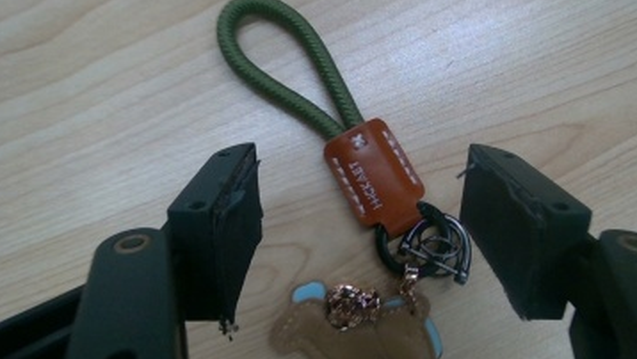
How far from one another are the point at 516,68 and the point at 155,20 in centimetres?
14.1

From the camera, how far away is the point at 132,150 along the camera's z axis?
5.69 inches

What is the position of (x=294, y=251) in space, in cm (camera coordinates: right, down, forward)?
(-0.9, 2.6, 14.1)

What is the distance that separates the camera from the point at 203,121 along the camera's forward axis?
0.146 m

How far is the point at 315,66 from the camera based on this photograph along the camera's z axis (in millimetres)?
145

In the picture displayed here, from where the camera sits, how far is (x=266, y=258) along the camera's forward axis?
14.1 centimetres

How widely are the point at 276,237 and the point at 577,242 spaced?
9.6cm

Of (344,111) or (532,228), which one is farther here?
(344,111)

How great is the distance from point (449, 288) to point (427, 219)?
0.093 ft

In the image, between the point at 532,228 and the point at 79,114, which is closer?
the point at 532,228

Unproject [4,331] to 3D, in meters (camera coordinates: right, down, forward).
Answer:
(-0.051, 0.025, 0.065)

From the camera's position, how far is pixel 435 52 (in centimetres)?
14.8

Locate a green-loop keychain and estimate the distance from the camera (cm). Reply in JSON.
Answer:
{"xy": [365, 173], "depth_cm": 13.4}

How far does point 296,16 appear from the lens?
0.469 ft

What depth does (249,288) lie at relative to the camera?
14.0 centimetres

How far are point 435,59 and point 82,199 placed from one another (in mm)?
141

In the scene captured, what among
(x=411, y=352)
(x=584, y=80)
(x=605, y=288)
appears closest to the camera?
(x=605, y=288)

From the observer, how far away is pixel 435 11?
0.150m
